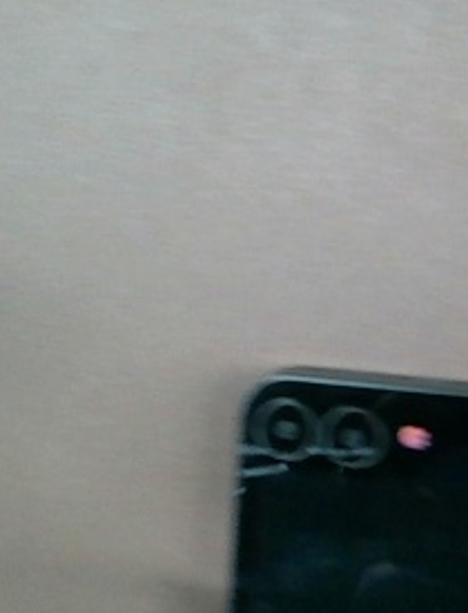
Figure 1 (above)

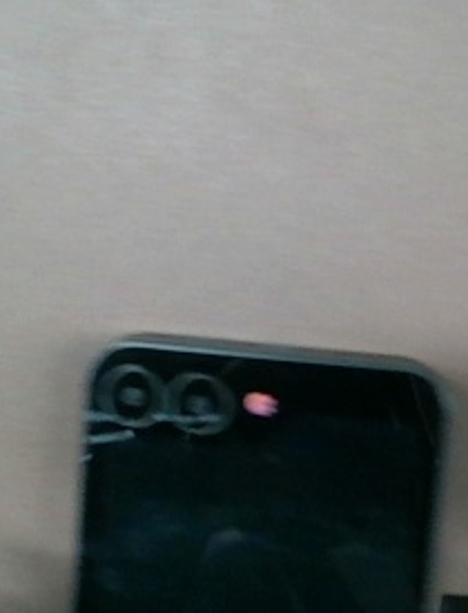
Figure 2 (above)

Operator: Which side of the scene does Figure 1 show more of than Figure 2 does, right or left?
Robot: left
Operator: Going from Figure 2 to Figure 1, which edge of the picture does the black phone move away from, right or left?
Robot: left
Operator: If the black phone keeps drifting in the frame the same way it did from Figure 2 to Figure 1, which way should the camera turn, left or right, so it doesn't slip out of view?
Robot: right
